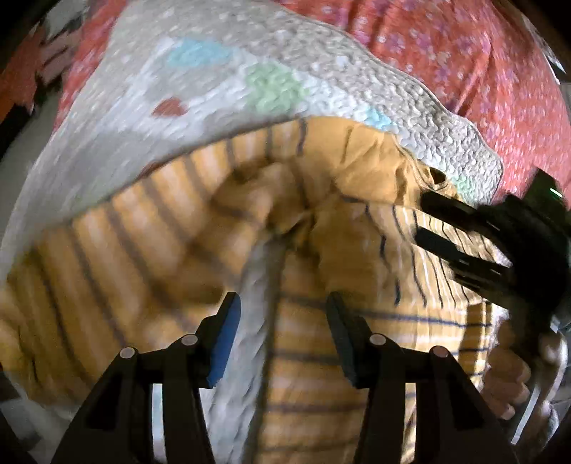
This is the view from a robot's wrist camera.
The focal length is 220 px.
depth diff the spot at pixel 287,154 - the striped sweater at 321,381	9 centimetres
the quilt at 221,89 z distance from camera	24 centimetres
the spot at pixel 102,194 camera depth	15 centimetres
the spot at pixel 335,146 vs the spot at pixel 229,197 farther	the spot at pixel 335,146
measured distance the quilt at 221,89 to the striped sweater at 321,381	34 centimetres
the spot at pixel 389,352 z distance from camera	6 centimetres
